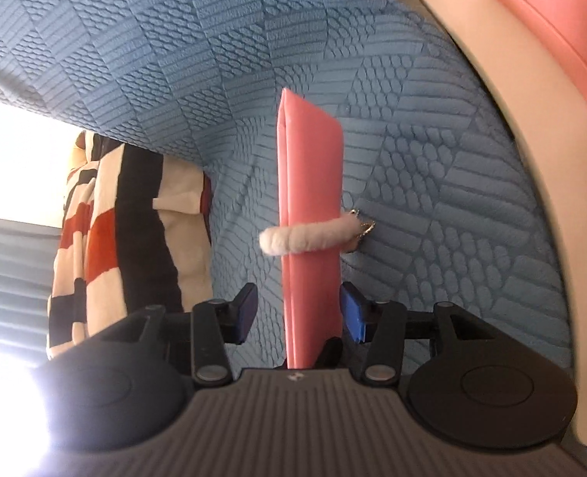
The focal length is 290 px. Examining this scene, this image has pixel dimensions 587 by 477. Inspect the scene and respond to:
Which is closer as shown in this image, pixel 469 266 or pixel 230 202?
pixel 469 266

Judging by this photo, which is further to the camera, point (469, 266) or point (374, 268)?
point (374, 268)

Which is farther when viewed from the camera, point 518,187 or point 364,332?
point 518,187

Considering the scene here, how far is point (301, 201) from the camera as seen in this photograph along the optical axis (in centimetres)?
13.5

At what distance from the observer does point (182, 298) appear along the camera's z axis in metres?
0.363

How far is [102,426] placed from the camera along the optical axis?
0.037m

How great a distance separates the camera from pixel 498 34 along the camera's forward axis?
4.52 inches

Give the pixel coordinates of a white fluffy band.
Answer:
(312, 240)

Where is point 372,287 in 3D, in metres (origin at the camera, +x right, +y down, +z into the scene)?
(0.048, 0.030, 0.171)

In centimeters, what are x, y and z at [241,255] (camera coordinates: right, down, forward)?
(-5.6, 1.8, 30.5)

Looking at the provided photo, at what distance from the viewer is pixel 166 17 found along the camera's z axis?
0.174 meters

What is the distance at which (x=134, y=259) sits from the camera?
339 millimetres

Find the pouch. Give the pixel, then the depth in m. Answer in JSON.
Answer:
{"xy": [310, 199], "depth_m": 0.137}

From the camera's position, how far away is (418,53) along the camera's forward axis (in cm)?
15.8

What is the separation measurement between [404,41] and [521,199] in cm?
14.2

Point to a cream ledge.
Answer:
[568,176]

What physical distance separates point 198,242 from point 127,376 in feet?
1.162

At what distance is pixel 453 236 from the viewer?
0.135m

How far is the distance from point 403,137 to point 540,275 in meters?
0.115

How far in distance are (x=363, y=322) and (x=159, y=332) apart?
63mm
